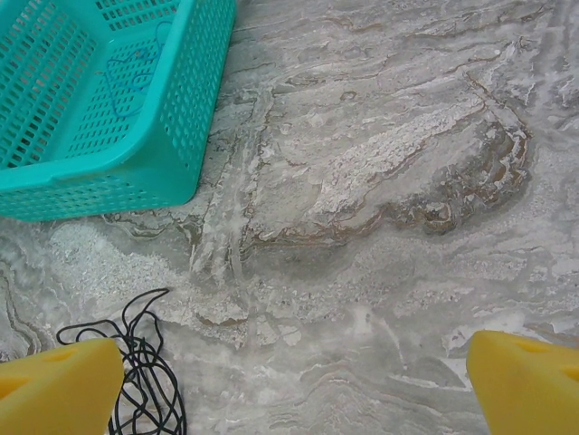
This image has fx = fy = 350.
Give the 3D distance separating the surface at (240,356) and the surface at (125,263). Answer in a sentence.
The distance from the surface at (240,356) to the surface at (125,263) is 5.3 inches.
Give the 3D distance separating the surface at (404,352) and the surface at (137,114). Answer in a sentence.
The distance from the surface at (404,352) to the surface at (137,114) is 13.8 inches.
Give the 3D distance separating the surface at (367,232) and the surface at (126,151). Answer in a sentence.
The distance from the surface at (367,232) to the surface at (126,151) is 6.3 inches.
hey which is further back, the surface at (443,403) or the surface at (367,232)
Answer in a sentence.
Of the surface at (443,403) and the surface at (367,232), the one farther from the camera is the surface at (367,232).
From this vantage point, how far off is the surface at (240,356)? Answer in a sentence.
The surface at (240,356) lies at roughly 9.0 inches from the camera.
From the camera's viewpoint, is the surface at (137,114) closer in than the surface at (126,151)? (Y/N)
N.
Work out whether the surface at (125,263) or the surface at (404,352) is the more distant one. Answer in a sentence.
Measured from the camera, the farther of the surface at (125,263) and the surface at (404,352) is the surface at (125,263).
